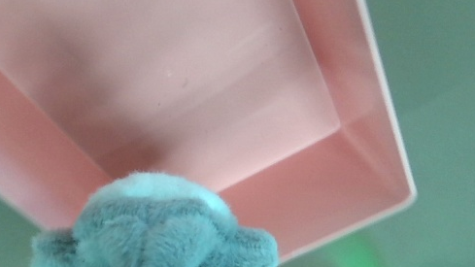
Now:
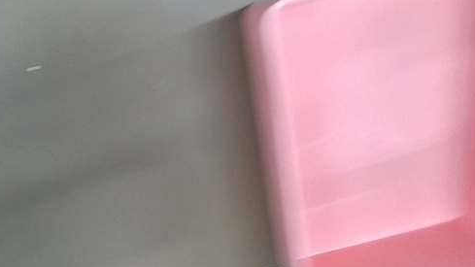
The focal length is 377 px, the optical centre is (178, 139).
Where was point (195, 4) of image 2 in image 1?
out of view
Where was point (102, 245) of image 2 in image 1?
out of view
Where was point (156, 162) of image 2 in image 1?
out of view
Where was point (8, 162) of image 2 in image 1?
out of view
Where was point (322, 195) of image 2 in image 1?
[155, 156]
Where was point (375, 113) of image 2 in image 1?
[165, 52]
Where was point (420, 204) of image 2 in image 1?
[281, 131]
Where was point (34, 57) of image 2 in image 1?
out of view
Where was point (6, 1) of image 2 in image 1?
out of view
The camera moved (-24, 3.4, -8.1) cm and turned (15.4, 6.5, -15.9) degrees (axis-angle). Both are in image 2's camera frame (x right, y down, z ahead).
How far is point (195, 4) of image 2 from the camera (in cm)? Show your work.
Match in image 1: out of view, so can't triangulate
Estimated depth ≈ 33.1 cm
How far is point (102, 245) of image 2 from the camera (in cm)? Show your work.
Match in image 1: out of view, so can't triangulate
Estimated depth ≈ 41.9 cm
